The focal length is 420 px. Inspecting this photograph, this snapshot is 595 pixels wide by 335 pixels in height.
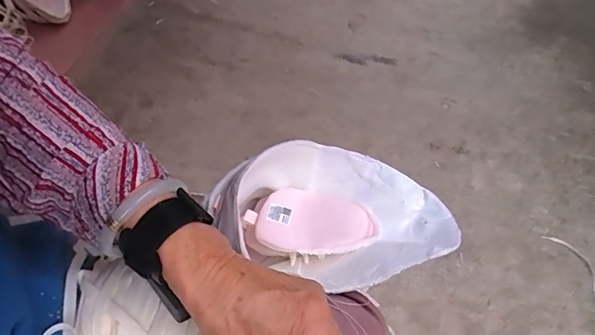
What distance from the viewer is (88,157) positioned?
26.3cm

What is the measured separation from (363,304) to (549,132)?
43.39 inches

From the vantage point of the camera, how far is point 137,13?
1.506 metres

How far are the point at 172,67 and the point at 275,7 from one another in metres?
0.643

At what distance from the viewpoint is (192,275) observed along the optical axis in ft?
0.809

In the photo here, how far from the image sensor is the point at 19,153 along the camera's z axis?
0.894ft

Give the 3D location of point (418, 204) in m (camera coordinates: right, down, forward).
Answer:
(0.129, 0.039, 0.447)

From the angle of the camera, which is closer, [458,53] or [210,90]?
[210,90]

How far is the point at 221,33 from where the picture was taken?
1.467 metres

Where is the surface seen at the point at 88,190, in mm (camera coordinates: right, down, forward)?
(-129, 14, 261)

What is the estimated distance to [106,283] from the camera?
31.9 cm

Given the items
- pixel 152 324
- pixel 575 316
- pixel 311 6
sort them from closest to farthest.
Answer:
pixel 152 324, pixel 575 316, pixel 311 6

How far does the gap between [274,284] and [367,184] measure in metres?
0.229

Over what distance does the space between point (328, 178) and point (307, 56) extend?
1030mm

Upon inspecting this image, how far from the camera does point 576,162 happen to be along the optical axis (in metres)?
1.131

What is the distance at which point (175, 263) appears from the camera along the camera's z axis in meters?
0.247

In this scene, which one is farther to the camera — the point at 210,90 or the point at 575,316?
the point at 210,90

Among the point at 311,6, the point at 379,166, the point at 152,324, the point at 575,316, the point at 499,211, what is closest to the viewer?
the point at 152,324

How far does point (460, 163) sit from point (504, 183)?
0.369ft

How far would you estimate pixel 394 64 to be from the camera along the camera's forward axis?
4.478ft

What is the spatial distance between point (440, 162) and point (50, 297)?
2.982ft

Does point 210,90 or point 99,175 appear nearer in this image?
point 99,175

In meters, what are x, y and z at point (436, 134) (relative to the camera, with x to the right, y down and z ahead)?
(0.382, -0.091, 1.158)
